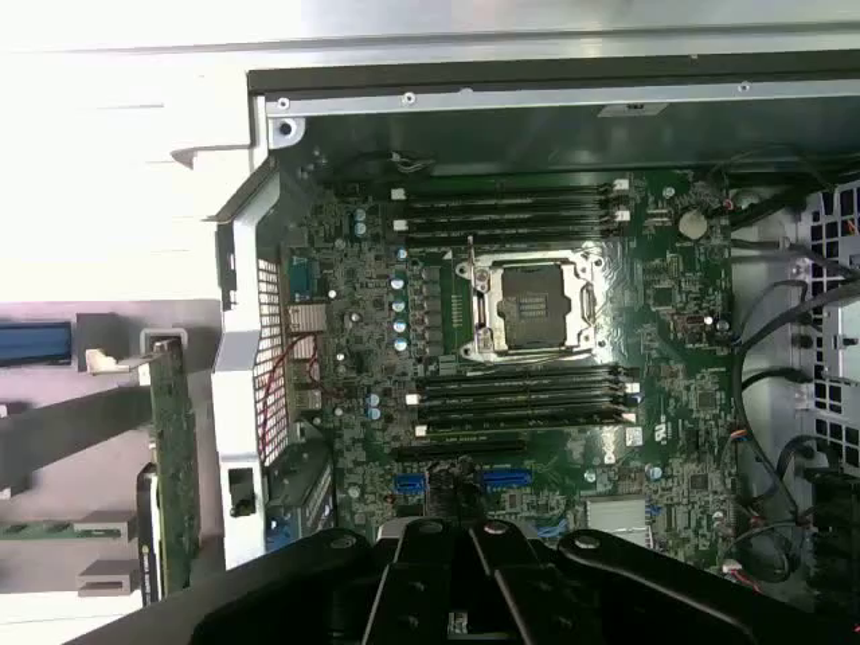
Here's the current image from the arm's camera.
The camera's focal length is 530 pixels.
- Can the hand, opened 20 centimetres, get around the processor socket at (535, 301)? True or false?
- True.
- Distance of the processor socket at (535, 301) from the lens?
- Its depth is about 36.1 centimetres.
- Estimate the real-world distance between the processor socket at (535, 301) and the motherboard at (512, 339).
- Around 3.0 centimetres, point to point.
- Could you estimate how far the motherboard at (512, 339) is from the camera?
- Maybe 36.2 centimetres.
